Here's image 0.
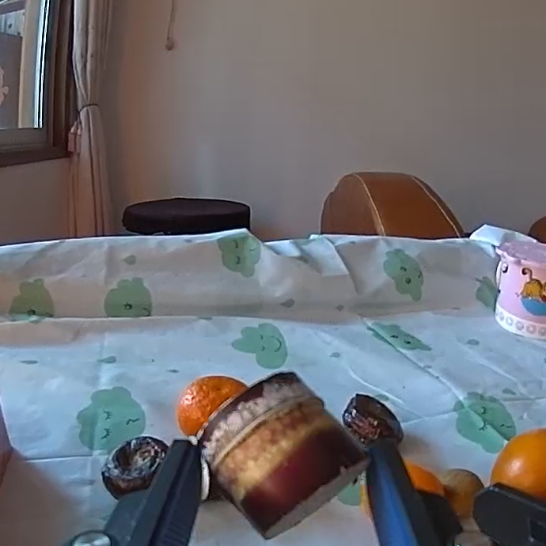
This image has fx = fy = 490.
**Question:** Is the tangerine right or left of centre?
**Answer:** right

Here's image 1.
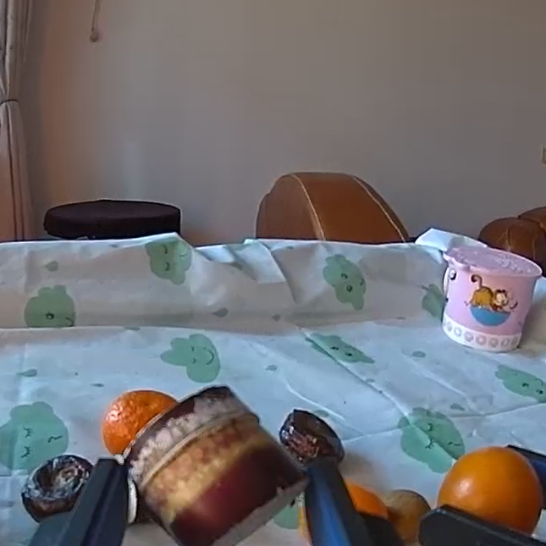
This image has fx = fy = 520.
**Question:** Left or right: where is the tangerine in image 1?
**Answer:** right

